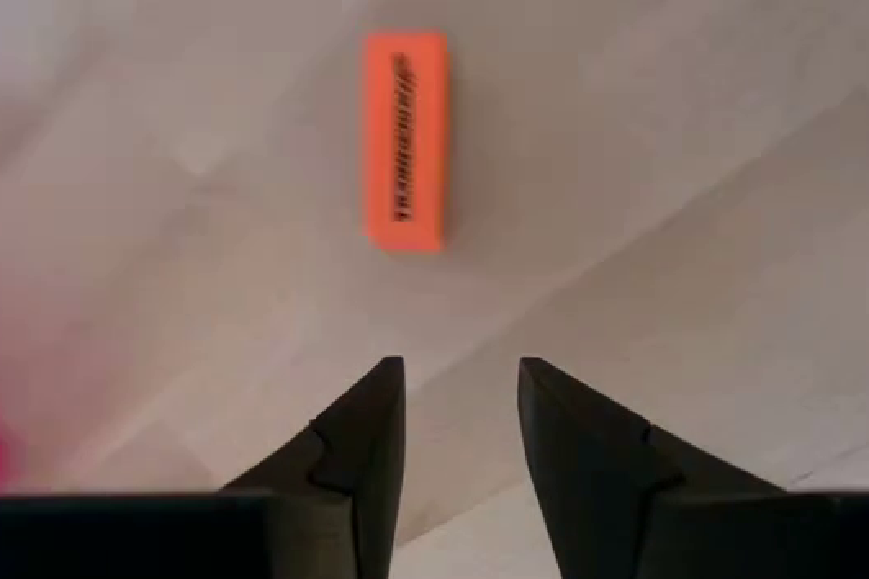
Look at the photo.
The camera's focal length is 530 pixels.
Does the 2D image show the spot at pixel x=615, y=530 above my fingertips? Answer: no
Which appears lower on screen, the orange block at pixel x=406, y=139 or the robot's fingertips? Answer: the robot's fingertips
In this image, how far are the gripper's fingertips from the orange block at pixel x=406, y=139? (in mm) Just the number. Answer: 71
